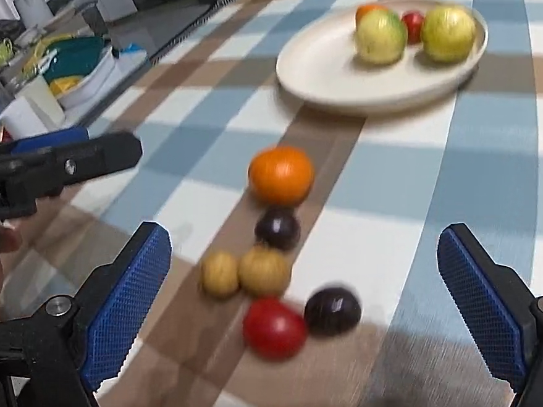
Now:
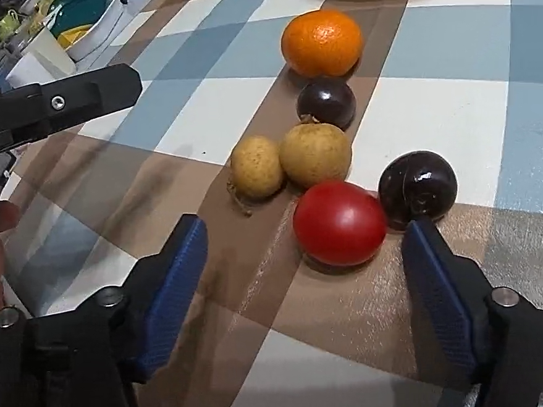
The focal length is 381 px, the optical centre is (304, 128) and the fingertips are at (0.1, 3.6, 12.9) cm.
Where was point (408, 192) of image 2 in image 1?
[323, 317]
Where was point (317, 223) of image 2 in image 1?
[258, 328]
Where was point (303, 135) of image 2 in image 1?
[256, 259]
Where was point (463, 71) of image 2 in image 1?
[390, 211]
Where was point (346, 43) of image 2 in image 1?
[299, 179]
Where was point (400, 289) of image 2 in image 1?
[315, 376]
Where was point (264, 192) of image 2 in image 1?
[224, 294]
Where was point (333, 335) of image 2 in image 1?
[266, 401]
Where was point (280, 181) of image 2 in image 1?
[236, 288]
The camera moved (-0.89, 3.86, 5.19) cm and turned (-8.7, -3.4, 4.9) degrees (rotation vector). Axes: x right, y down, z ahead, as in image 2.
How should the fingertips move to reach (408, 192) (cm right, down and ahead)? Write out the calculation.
Match in image 1: (323, 317)
Lens distortion: too large to triangulate
Depth ≈ 11.9 cm
Right of the camera ≈ 3.4 cm
Down from the camera ≈ 2.1 cm
From the fingertips = (right, down, depth) - fingertips = (3.4, 2.1, 11.9) - (0.1, 3.6, 12.9) = (3.3, -1.5, -1.0) cm
Is that point where the fingertips would close? no
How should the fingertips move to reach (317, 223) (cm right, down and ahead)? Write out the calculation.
Match in image 1: (258, 328)
Lens distortion: too large to triangulate
Depth ≈ 11.9 cm
Right of the camera = (x - centre x) × depth / focal length = (317 - 304) × 11.9 / 381 = 0.4 cm
Down from the camera = (y - centre y) × depth / focal length = (223 - 128) × 11.9 / 381 = 3.0 cm
From the fingertips = (right, down, depth) - fingertips = (0.4, 3.0, 11.9) - (0.1, 3.6, 12.9) = (0.3, -0.6, -1.0) cm
Is that point where the fingertips would close? yes
